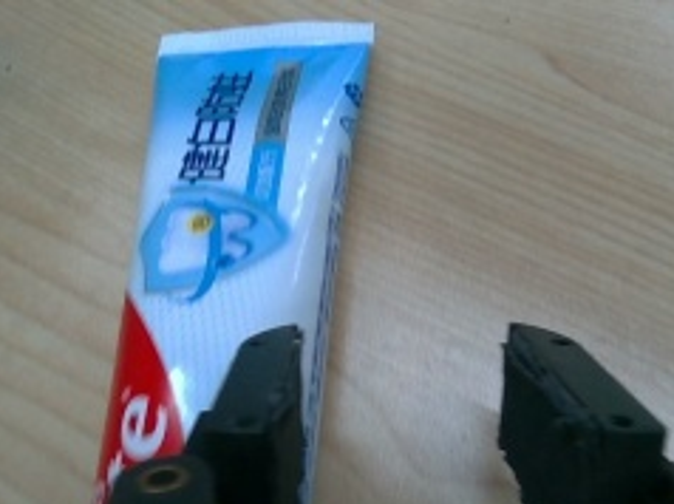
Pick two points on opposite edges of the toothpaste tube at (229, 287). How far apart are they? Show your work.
Physical size: about 4.2 cm
Edges: (131, 275), (331, 301)
Size in the image = sqrt((331 - 131)^2 + (301 - 275)^2) = 202 px
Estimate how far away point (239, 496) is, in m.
0.07
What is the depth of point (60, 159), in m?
0.17
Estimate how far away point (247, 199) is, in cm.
13.2
